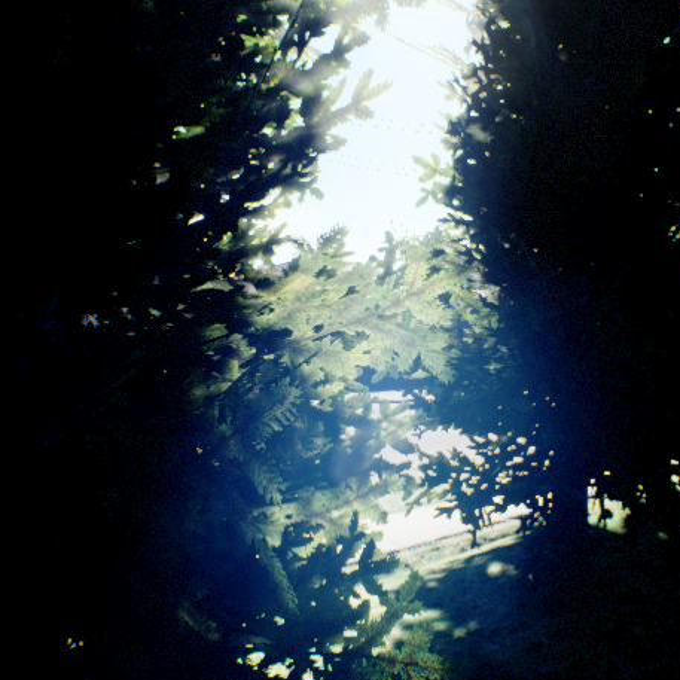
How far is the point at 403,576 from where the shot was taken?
19.5ft

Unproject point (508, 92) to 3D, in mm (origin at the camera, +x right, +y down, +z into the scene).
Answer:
(2009, -2956, 5477)

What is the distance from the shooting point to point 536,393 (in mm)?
4714

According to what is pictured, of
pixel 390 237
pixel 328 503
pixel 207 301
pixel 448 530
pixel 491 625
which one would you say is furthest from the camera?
pixel 448 530

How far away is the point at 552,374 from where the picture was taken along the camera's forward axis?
4917 millimetres

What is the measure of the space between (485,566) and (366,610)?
3.72 m

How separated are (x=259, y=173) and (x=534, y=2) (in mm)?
4914

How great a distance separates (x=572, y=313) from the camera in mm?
4238

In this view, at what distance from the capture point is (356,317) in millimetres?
2524

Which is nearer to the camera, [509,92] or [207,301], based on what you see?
[207,301]

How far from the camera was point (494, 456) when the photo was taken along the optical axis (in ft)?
17.2

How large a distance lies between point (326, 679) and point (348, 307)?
1.76 meters

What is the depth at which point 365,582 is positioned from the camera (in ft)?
7.45

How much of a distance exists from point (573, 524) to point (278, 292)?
4545 millimetres

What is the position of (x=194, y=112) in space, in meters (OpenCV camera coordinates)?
(-0.72, -1.13, 2.45)

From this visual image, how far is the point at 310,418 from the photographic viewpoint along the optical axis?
2.61 m

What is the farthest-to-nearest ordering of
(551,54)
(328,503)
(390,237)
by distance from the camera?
(551,54) > (390,237) > (328,503)

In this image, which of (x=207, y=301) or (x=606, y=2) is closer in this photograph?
(x=207, y=301)

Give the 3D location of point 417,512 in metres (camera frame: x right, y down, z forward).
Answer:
(1.33, 2.95, 8.07)

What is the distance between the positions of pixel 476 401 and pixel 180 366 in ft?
12.5

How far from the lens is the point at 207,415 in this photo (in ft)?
5.25

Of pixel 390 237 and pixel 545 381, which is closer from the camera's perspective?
pixel 390 237

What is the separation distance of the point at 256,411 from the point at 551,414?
5.38 meters
